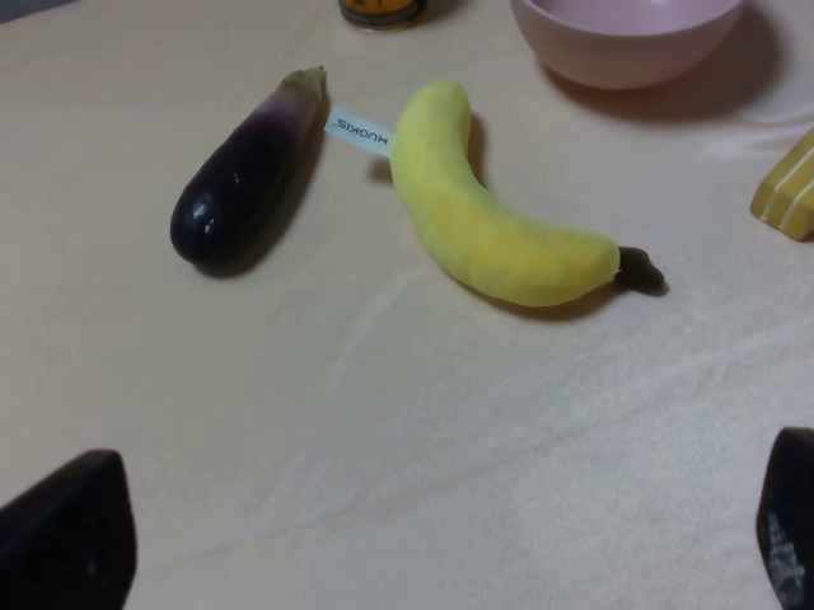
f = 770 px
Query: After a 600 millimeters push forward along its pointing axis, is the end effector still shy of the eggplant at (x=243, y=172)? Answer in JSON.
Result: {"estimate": false}
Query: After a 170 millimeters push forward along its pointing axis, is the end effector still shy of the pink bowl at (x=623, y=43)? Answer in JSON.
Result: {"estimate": true}
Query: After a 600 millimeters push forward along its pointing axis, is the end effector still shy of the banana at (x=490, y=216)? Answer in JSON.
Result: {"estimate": false}
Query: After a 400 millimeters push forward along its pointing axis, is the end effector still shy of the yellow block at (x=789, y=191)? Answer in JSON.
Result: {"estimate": false}
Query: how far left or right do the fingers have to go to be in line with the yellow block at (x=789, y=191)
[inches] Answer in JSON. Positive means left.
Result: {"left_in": -7.8}
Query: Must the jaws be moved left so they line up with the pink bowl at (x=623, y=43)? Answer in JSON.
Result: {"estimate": false}
